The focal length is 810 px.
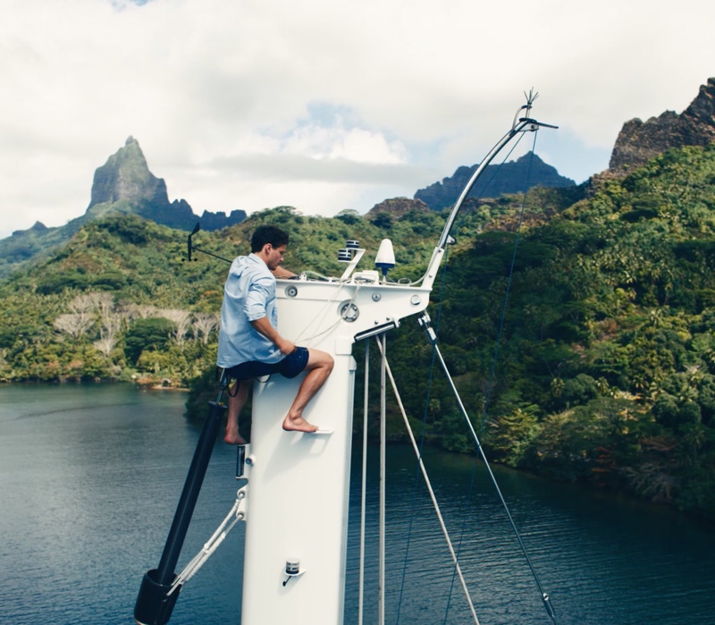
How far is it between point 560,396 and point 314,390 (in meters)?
33.2

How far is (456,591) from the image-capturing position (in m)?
18.4

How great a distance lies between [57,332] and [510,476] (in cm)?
4946

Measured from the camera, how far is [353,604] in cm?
1741

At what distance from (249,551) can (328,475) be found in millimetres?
540

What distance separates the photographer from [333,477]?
3.93 meters

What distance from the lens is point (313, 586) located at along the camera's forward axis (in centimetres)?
390

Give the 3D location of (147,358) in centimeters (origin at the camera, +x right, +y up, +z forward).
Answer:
(-1702, -370, 6588)

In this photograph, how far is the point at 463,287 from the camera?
51.6 meters

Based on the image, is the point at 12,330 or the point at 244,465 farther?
the point at 12,330

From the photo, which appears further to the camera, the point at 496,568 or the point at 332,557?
the point at 496,568

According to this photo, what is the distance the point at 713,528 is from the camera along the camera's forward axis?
25.5 meters

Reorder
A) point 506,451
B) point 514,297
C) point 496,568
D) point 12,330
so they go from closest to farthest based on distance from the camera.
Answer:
point 496,568
point 506,451
point 514,297
point 12,330

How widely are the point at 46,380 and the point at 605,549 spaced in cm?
5235

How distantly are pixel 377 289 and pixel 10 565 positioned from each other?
2017cm

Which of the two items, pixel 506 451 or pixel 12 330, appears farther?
pixel 12 330

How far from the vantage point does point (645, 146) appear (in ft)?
244

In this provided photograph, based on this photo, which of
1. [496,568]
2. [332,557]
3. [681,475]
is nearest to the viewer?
[332,557]

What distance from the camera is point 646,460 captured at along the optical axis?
96.5 ft

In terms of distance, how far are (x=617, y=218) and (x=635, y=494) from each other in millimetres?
33535

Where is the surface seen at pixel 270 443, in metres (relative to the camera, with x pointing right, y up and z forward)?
(-0.43, -0.64, 3.97)

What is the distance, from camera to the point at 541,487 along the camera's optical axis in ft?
98.8

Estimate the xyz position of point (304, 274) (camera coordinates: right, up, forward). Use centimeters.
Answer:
(-28, 20, 422)
